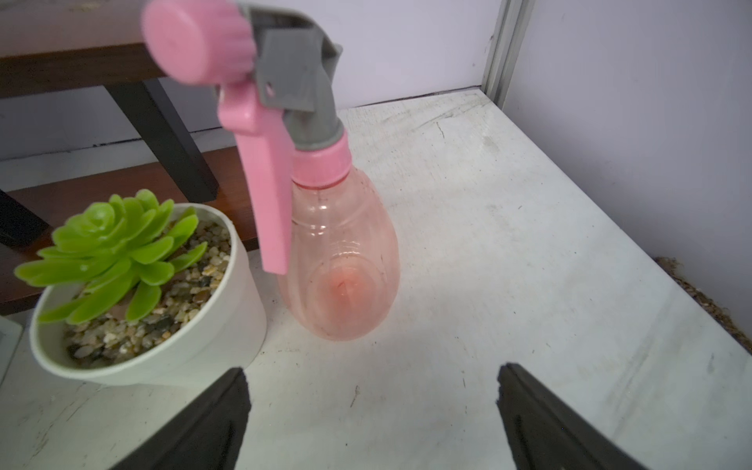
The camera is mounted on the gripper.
### How far off is the potted succulent from whoever took this picture?
~12.0cm.

### How far apart are the jaw tips and the pink spray bottle?
~9.5cm.

### In the end effector frame, what up/down move lines me up with the potted succulent?
Up: 1.8cm.

